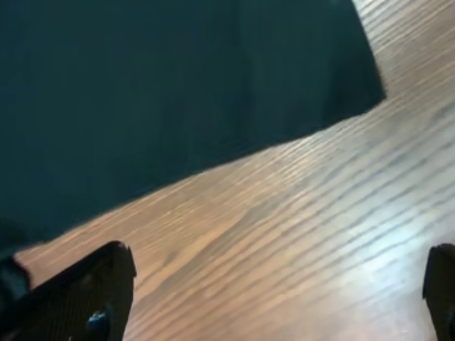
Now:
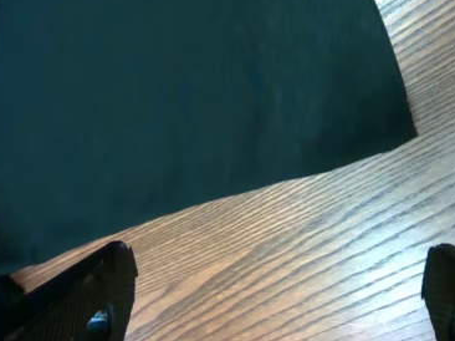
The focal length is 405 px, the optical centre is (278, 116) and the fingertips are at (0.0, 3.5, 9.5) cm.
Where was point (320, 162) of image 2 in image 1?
[300, 128]
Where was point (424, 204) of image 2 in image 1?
[397, 162]
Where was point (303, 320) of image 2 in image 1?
[295, 277]
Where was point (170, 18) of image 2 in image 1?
[159, 4]
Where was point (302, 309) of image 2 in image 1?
[293, 267]
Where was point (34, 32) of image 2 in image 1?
[30, 23]
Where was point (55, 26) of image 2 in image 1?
[50, 16]
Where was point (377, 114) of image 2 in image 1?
[350, 81]
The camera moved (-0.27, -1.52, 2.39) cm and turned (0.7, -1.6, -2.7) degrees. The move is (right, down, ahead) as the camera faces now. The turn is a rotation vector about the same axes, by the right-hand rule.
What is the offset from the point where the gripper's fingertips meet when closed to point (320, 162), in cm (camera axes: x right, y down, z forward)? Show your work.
Match in image 1: (300, 128)
Lens distortion: small
Without the rotation = (300, 128) rotated by (-0.7, 1.6, 2.7) degrees = (311, 134)
Disparity in y = 134 - 162 = -28 px
Pixels from centre = 134 - 116 = 18 px
Depth = (focal length * move down - pixels from centre * move ahead) / disparity = (405 * (-1.52) - 18 * 2.39) / (-28) = (-615.6 - 43.02) / (-28) = -658.62 / (-28) = 23.5 cm
Right of the camera = (x - centre x) * depth / focal length = (320 - 278) * 23.5 / 405 = 2.4 cm
Down from the camera = (y - centre y) * depth / focal length = (162 - 116) * 23.5 / 405 = 2.7 cm
Offset = (right, down, depth) - fingertips = (2.4, 2.7, 23.5) - (0.0, 3.5, 9.5) = (2.4, -0.8, 14.0) cm
Between the fingers? no
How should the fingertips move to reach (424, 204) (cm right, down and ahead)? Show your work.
Match in image 1: (397, 162)
Lens distortion: small
Without the rotation = (397, 162) rotated by (-0.7, 1.6, 2.7) degrees = (407, 173)
Disparity in y = 173 - 204 = -31 px
Pixels from centre = 173 - 116 = 57 px
Depth = (focal length * move down - pixels from centre * move ahead) / disparity = (405 * (-1.52) - 57 * 2.39) / (-31) = (-615.6 - 136.23) / (-31) = -751.83 / (-31) = 24.3 cm
Right of the camera = (x - centre x) * depth / focal length = (424 - 278) * 24.3 / 405 = 8.8 cm
Down from the camera = (y - centre y) * depth / focal length = (204 - 116) * 24.3 / 405 = 5.3 cm
Offset = (right, down, depth) - fingertips = (8.8, 5.3, 24.3) - (0.0, 3.5, 9.5) = (8.8, 1.8, 14.8) cm
Between the fingers? no
